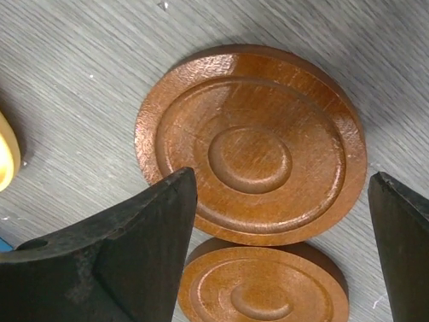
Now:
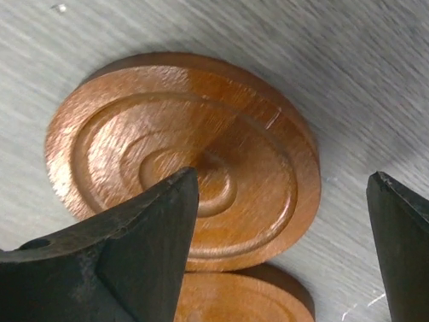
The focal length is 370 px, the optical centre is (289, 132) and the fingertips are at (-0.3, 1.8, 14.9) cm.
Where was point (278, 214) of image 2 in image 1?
[325, 194]
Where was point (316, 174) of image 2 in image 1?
[363, 156]
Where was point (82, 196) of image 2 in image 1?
[158, 166]
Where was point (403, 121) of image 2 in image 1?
out of view
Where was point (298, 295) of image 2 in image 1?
[336, 277]
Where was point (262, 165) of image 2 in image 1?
[316, 146]
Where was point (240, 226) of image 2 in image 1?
[291, 203]
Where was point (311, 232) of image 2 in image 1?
[351, 215]
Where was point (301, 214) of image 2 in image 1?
[346, 194]
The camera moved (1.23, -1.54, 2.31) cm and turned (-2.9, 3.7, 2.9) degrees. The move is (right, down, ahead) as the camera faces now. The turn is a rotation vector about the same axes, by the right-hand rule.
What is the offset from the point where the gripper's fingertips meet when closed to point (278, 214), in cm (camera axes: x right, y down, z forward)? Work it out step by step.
In image 1: (325, 194)
Lens distortion: small
Corrected for the turn = (325, 194) rotated by (2.9, -3.7, -2.9) degrees = (303, 173)
Shift in y = 173 − 214 = -41 px
Pixels from centre = 173 − 132 = 41 px
Depth = (focal length × move down − pixels from centre × move ahead) / shift = (370 × (-1.54) − 41 × 2.31) / (-41) = (-569.8 − 94.71) / (-41) = -664.51 / (-41) = 16.2 cm
Right of the camera = (x − centre x) × depth / focal length = (278 − 289) × 16.2 / 370 = -0.5 cm
Down from the camera = (y − centre y) × depth / focal length = (214 − 132) × 16.2 / 370 = 3.6 cm
From the fingertips = (right, down, depth) − fingertips = (-0.5, 3.6, 16.2) − (-0.3, 1.8, 14.9) = (-0.2, 1.8, 1.3) cm
Between the fingers? no
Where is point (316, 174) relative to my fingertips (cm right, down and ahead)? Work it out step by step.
In image 1: (363, 156)
Lens distortion: small
Corrected for the turn = (363, 156) rotated by (2.9, -3.7, -2.9) degrees = (339, 134)
Shift in y = 134 − 174 = -40 px
Pixels from centre = 134 − 132 = 2 px
Depth = (focal length × move down − pixels from centre × move ahead) / shift = (370 × (-1.54) − 2 × 2.31) / (-40) = (-569.8 − 4.62) / (-40) = -574.42 / (-40) = 14.4 cm
Right of the camera = (x − centre x) × depth / focal length = (316 − 289) × 14.4 / 370 = 1.1 cm
Down from the camera = (y − centre y) × depth / focal length = (174 − 132) × 14.4 / 370 = 1.6 cm
From the fingertips = (right, down, depth) − fingertips = (1.1, 1.6, 14.4) − (-0.3, 1.8, 14.9) = (1.4, -0.2, -0.5) cm
Between the fingers? yes
